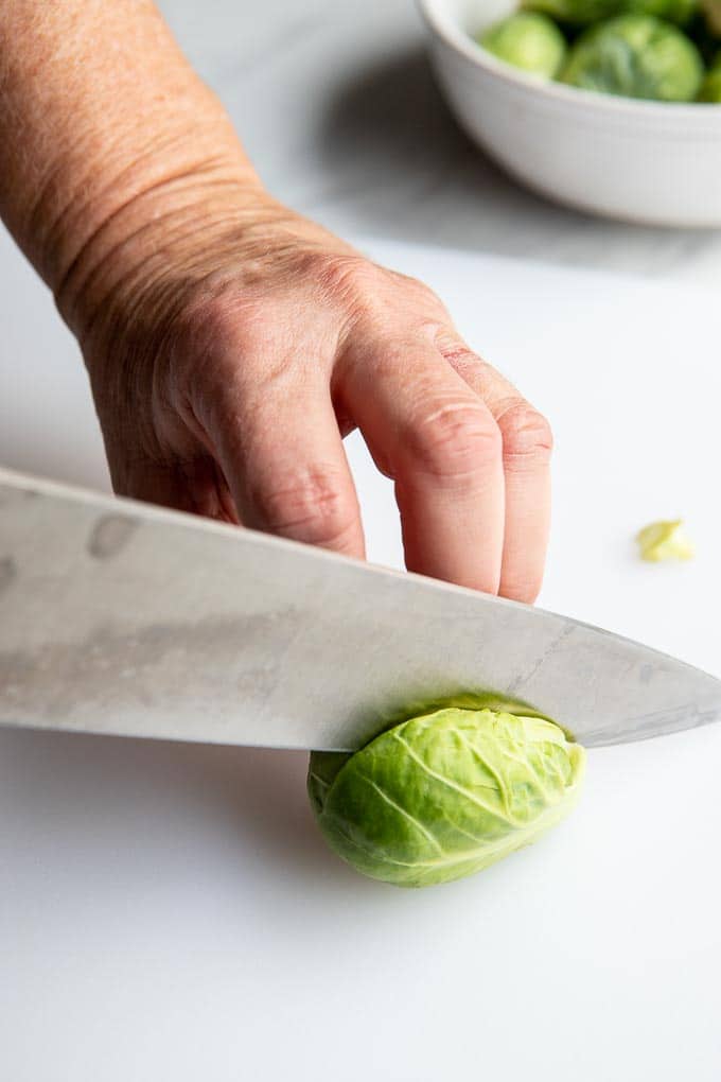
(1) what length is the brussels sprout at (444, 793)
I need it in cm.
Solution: approx. 4.3 cm
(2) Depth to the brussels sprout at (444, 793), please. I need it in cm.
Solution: approx. 30.5 cm
